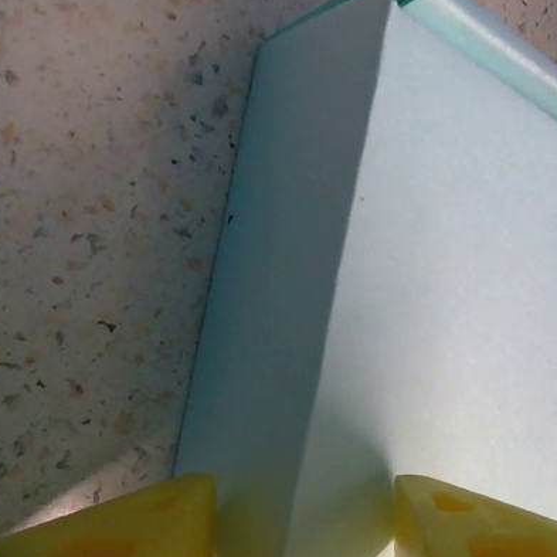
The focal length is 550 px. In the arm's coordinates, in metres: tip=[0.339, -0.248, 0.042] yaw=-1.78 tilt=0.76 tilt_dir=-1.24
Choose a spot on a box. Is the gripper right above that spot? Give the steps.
Box: at (452, 274)
Where the gripper would land: (303, 502)
Gap right in the picture ~ 0.027 m
Gap up in the picture ~ 0.038 m
Picture right, in the arm's axes = (cos(yaw), sin(yaw)) = (cos(-1.78), sin(-1.78)) = (-0.208, -0.978)
Picture up, in the arm's axes = (-sin(yaw), cos(yaw)) = (0.978, -0.208)
Move = gap right * picture right + gap up * picture up = 0.027 * (-0.208, -0.978) + 0.038 * (0.978, -0.208) = (0.032, -0.034) m
New position = tip + move = (0.339, -0.248) + (0.032, -0.034) = (0.371, -0.282) m
Distance to move = sqrt(0.032**2 + (-0.034)**2) = 0.047 m
Lined up (within 0.02 m)? 0.047 >= 0.02, so no
